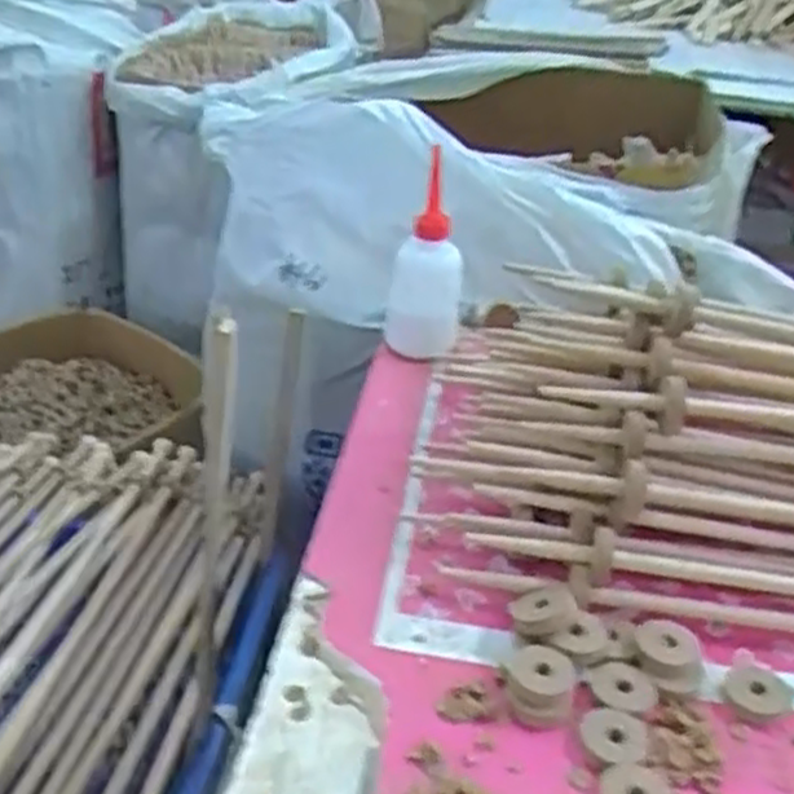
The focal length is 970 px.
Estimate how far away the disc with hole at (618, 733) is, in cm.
49.7
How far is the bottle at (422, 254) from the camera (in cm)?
80.2
